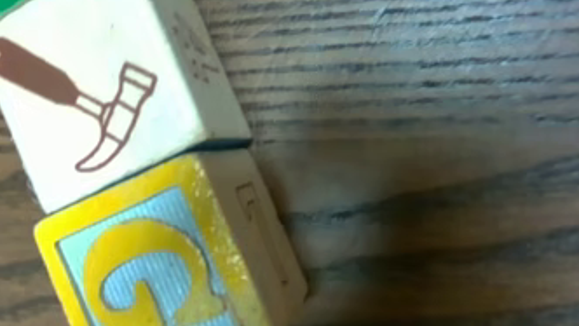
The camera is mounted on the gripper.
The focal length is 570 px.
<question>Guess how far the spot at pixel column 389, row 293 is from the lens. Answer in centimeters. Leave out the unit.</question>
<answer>10.3</answer>
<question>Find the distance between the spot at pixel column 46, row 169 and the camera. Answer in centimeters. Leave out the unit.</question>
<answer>7.9</answer>
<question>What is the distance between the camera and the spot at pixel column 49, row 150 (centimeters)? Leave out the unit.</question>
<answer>7.9</answer>
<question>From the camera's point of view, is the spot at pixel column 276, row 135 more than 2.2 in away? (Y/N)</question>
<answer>Y</answer>
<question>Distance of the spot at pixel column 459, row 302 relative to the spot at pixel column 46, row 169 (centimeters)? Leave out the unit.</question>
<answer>7.2</answer>
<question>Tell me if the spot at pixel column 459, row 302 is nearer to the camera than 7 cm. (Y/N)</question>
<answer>N</answer>
